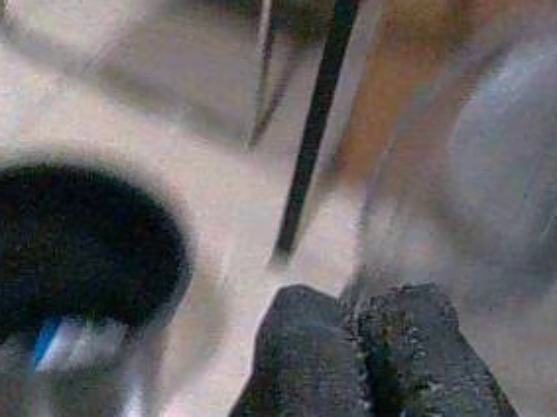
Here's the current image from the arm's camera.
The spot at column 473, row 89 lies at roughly 62.3 centimetres from the camera.
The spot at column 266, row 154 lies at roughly 115.8 centimetres from the camera.
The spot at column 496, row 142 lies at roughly 64.0 centimetres from the camera.
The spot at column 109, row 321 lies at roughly 87.5 centimetres from the camera.
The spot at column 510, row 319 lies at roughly 70.4 centimetres from the camera.
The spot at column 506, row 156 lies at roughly 64.7 centimetres from the camera.
